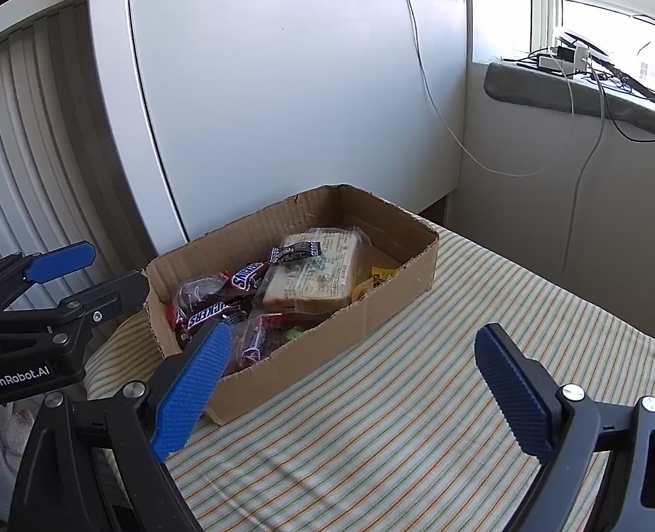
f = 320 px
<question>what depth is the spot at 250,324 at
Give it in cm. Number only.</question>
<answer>25.3</answer>
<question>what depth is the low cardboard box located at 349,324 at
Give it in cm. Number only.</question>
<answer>24.4</answer>
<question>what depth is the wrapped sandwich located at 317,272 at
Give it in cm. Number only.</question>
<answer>28.6</answer>
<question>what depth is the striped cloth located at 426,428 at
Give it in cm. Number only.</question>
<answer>21.0</answer>
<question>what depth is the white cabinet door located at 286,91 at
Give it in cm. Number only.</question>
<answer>33.7</answer>
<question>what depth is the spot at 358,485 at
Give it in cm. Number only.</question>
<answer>18.1</answer>
